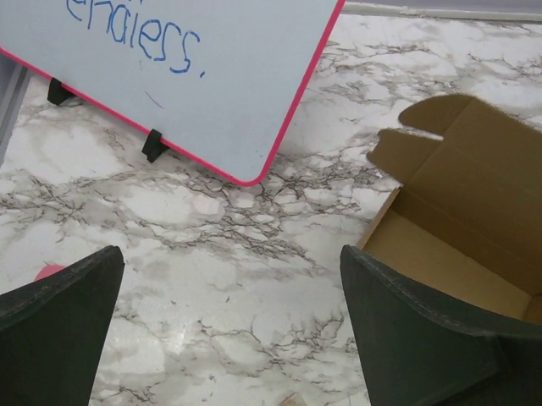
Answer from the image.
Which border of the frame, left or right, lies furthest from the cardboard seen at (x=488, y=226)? left
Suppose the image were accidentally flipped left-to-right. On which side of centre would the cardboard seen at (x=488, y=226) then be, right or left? left
